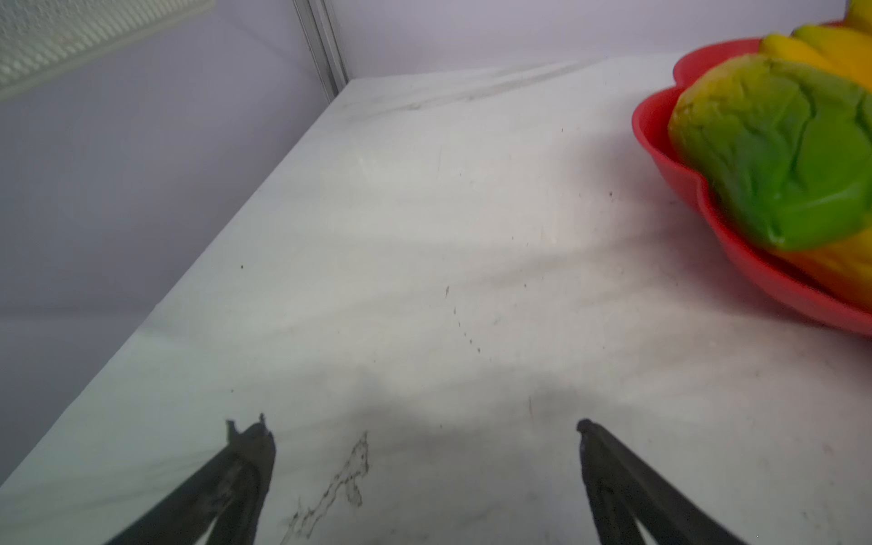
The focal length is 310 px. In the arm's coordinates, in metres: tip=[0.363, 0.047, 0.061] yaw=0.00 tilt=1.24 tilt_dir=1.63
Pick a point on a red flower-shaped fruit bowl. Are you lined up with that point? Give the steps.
Red flower-shaped fruit bowl: pixel (788, 286)
Going straight down, the gripper lands at: (444, 479)
Gap right in the picture ≈ 0.120 m
Gap up in the picture ≈ 0.035 m
Picture right, in the arm's axes = (cos(yaw), sin(yaw)) = (cos(0.00), sin(0.00)) = (1.000, 0.000)
Picture up, in the arm's axes = (-sin(yaw), cos(yaw)) = (0.000, 1.000)
Move = gap right × picture right + gap up × picture up = 0.120 × (1.000, 0.000) + 0.035 × (0.000, 1.000) = (0.120, 0.035) m
Target = tip + move = (0.363, 0.047) + (0.120, 0.035) = (0.483, 0.082) m
Distance to move = √(0.120² + 0.035²) = 0.125 m
Lined up (within 0.02 m)? 0.125 ≥ 0.02, so no
